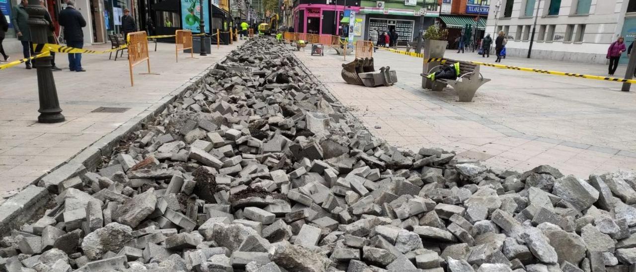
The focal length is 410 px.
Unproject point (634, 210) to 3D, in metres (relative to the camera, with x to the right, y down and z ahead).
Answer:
(2.79, 0.66, 3.59)

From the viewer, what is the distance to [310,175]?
4465mm

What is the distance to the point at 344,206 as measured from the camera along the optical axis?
3.77m

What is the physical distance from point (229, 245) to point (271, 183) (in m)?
1.21

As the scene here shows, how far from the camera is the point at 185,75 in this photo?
11.5m

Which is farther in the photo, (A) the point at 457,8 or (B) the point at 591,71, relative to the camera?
(A) the point at 457,8

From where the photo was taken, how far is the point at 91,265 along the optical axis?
262 cm

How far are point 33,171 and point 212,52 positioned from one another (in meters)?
18.0

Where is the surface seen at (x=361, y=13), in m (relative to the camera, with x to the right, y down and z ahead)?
(5.24, -14.83, 49.12)

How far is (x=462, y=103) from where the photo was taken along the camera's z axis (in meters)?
9.57

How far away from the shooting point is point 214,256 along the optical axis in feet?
8.88

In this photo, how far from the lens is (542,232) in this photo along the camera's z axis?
10.5ft

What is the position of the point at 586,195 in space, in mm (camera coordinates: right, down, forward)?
(2498, 558, 3797)

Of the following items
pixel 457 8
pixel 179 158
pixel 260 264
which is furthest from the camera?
pixel 457 8

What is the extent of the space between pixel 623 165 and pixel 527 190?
2.47 m

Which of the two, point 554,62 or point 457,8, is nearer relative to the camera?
point 554,62

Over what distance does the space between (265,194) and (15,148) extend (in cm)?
302

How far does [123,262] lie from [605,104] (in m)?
11.6

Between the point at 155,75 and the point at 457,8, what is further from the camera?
the point at 457,8

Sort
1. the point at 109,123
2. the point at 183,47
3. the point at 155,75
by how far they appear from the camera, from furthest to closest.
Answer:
1. the point at 183,47
2. the point at 155,75
3. the point at 109,123

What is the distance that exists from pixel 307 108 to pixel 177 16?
2496 centimetres

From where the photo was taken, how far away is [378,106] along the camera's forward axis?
29.1ft

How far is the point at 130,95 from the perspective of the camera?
8.12 meters
